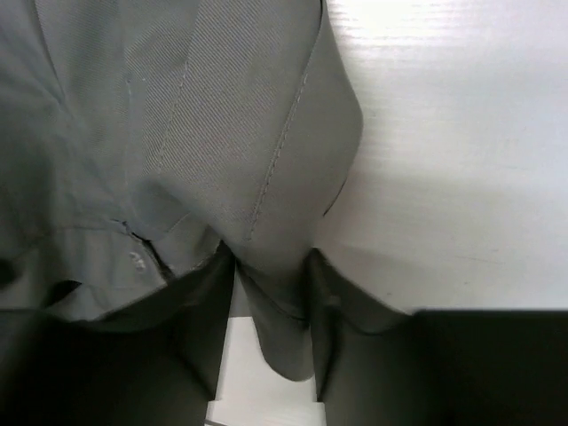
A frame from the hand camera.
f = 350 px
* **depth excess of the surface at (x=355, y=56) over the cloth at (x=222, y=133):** 47 millimetres
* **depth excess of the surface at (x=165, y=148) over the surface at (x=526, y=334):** 90 millimetres
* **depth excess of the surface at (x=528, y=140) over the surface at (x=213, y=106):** 43 millimetres
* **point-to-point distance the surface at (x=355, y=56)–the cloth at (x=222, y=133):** 87 millimetres
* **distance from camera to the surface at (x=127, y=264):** 217 millimetres
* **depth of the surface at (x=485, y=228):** 175 millimetres
